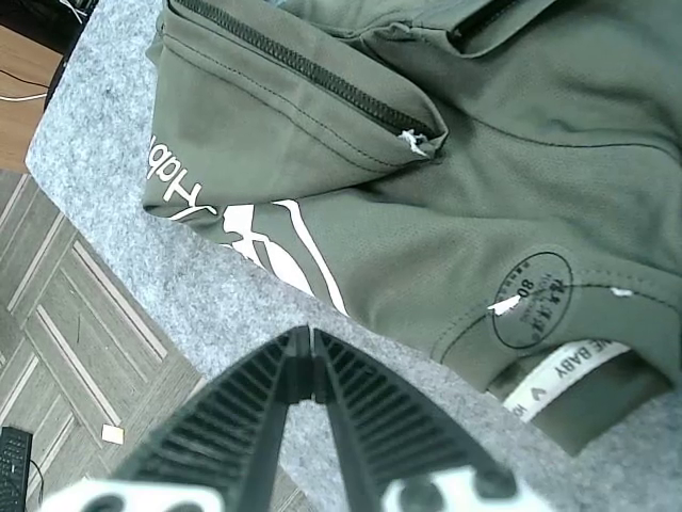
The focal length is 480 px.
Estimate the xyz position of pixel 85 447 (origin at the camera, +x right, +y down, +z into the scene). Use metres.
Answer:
(-0.646, 0.486, 1.234)

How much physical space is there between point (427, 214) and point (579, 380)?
7.3 cm

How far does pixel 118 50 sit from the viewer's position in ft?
0.988

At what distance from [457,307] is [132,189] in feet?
0.686

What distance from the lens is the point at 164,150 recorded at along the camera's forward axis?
24.4 centimetres

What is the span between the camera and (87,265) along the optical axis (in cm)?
128.6

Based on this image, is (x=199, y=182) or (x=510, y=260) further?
(x=199, y=182)

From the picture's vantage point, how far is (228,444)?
88 millimetres

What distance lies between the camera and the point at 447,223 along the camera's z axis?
6.70 inches

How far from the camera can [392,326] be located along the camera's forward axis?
187mm

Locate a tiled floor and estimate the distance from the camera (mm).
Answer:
[64, 353], 1300 mm

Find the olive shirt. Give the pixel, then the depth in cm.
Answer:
(480, 192), 18.5 cm

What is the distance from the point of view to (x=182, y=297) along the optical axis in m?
0.262

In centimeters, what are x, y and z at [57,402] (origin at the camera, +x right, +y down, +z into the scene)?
(-75.6, 39.0, 129.7)

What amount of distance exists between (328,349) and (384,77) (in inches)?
4.40

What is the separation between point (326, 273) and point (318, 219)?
23 millimetres

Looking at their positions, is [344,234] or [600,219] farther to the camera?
[344,234]

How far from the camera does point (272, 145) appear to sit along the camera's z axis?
0.206 meters
